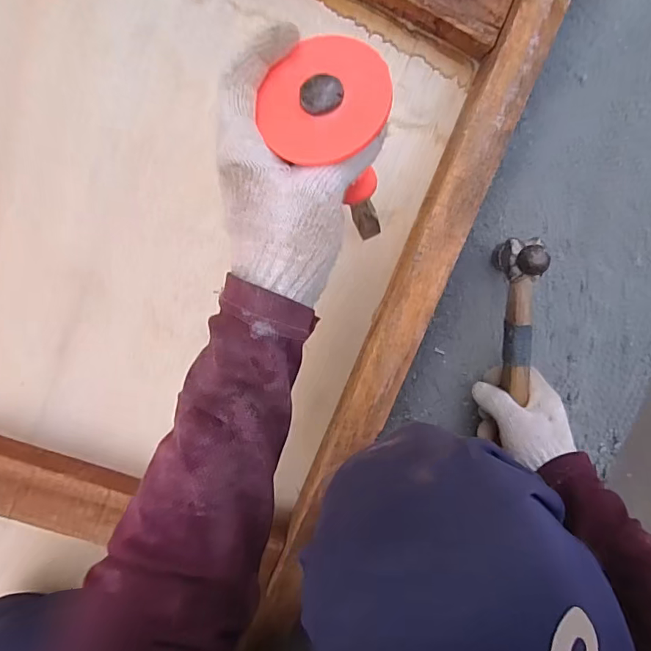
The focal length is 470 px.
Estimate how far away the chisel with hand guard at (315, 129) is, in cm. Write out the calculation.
Edges: (360, 40), (361, 238)
Real span ≈ 14.1 cm
Span in pixels = sqrt((361 - 360)^2 + (238 - 40)^2) = 198 px
Depth = focal length * real span / span in pixels = 470 * 14.1 / 198 = 33.5 cm
